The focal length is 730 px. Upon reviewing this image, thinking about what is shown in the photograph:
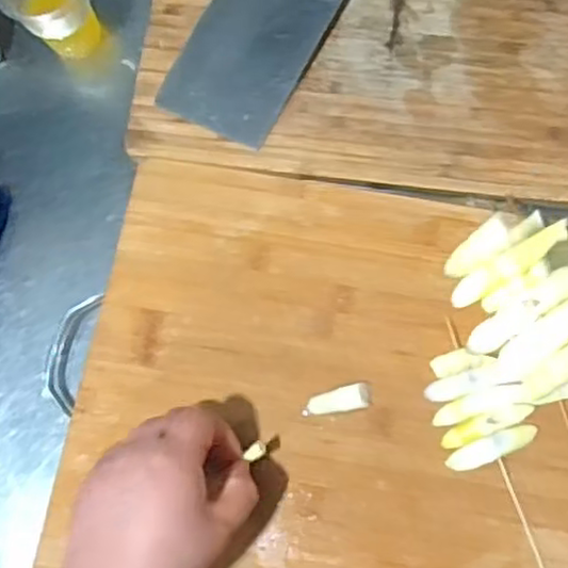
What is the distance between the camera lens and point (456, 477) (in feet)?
1.492

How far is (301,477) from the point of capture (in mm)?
469

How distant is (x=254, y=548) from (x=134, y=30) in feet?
1.337

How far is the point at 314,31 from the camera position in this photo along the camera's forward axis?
1.763 feet

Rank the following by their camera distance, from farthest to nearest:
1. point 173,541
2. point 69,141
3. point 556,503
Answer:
1. point 69,141
2. point 556,503
3. point 173,541

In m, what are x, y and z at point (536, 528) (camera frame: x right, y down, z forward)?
(0.160, 0.155, 0.443)

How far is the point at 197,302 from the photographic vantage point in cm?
51.1

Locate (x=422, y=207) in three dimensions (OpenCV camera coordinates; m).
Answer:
(0.098, -0.054, 0.502)

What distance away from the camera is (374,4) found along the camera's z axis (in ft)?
1.815

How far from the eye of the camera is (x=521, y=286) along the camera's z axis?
1.087ft

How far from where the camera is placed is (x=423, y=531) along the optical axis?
44.9 cm

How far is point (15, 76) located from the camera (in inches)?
23.59

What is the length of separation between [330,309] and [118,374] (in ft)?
0.491

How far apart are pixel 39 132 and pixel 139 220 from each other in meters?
0.126

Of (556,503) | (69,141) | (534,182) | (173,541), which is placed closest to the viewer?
(173,541)

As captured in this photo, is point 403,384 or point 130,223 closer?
point 403,384

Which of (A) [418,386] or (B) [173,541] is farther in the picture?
(A) [418,386]

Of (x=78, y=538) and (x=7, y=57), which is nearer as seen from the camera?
(x=78, y=538)

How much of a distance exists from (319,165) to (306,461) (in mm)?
207

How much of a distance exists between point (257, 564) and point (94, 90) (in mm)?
381

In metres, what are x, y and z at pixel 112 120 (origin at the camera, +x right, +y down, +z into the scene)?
(-0.133, -0.128, 0.594)

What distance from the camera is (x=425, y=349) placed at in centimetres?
47.7

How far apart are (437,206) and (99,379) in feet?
0.856
